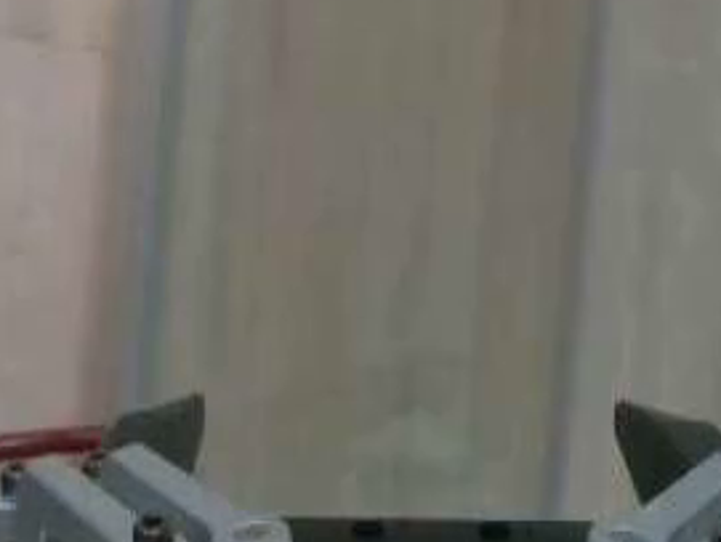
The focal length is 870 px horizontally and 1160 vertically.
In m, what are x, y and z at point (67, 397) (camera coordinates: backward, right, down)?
(-0.701, -0.229, 0.073)

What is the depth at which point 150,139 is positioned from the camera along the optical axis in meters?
0.677

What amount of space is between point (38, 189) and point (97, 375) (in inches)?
4.77

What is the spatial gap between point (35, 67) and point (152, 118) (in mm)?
90

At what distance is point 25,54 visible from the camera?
631 millimetres

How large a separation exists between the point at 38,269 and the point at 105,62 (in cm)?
13.0

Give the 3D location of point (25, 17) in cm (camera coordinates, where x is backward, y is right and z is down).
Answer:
(-62.7, -24.4, -14.0)

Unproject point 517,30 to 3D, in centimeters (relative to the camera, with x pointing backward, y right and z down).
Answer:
(-104.1, 19.6, -22.2)

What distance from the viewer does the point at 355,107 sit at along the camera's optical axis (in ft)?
2.392

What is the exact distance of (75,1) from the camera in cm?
65.5

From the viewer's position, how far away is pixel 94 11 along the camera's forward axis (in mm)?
667

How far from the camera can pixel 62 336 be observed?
68.9cm

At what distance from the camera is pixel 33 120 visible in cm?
64.4

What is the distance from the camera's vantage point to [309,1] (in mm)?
815

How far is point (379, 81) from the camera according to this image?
2.323 feet
